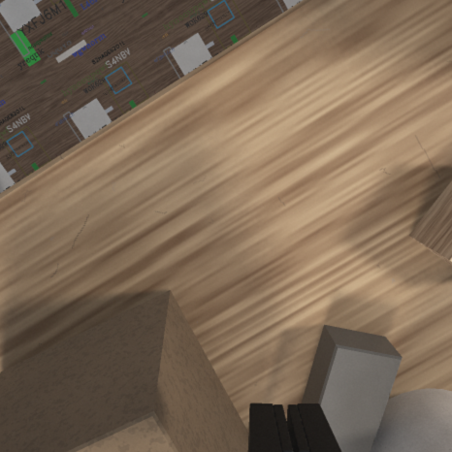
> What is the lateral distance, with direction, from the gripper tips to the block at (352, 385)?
Right: 4.4 cm
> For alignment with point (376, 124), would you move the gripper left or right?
Right
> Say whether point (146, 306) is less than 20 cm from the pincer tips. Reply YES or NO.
YES
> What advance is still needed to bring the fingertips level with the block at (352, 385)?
9.3 cm
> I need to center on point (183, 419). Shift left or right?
Left
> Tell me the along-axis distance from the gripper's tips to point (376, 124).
11.7 cm
